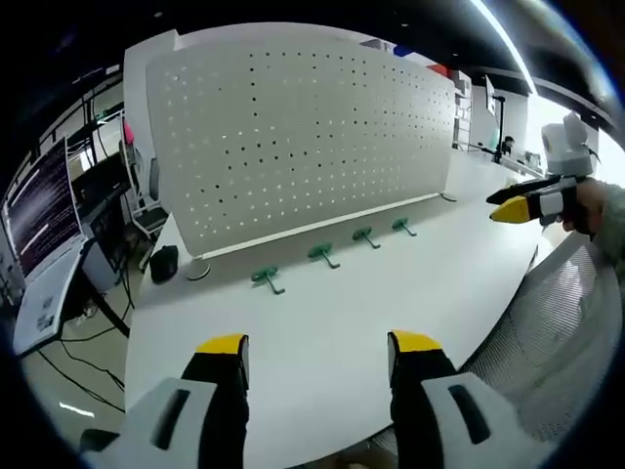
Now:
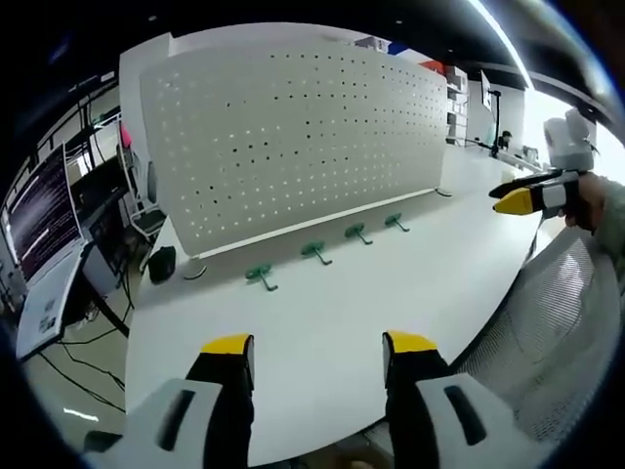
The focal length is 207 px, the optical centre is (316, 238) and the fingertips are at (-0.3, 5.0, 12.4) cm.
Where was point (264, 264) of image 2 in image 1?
[270, 266]
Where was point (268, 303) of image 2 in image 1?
[273, 306]
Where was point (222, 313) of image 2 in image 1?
[226, 315]
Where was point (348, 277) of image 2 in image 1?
[355, 281]
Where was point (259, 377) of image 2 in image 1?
[254, 378]
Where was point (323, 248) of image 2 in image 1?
[331, 251]
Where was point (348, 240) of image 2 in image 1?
[356, 244]
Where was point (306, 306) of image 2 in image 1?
[313, 310]
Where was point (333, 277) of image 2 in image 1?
[340, 281]
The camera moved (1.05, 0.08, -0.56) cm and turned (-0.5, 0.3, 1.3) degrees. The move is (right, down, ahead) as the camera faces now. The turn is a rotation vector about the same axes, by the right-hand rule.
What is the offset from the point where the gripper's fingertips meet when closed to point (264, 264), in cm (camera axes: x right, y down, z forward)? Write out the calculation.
Match in image 1: (270, 266)
Lens distortion: small
With the camera's turn undone = (270, 266) rotated by (0.5, -0.3, -1.3) degrees = (270, 265)
Disparity in x = 270 - 264 = 6 px, too small to triangulate
Depth: about 33.5 cm
Right of the camera: about -8.6 cm
Down from the camera: about 4.2 cm
Offset = (right, down, depth) - fingertips = (-8.6, 4.2, 33.5) - (-0.3, 5.0, 12.4) = (-8.3, -0.8, 21.1) cm
If I closed now, would that point be between the fingertips? no
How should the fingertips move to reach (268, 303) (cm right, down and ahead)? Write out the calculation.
Match in image 1: (273, 306)
Lens distortion: small
With the camera's turn undone = (273, 306) rotated by (0.5, -0.3, -1.3) degrees = (274, 305)
Disparity in x = 274 - 268 = 6 px, too small to triangulate
Depth: about 26.8 cm
Right of the camera: about -6.6 cm
Down from the camera: about 8.8 cm
Offset = (right, down, depth) - fingertips = (-6.6, 8.8, 26.8) - (-0.3, 5.0, 12.4) = (-6.3, 3.8, 14.4) cm
If I closed now, would that point be between the fingertips? no
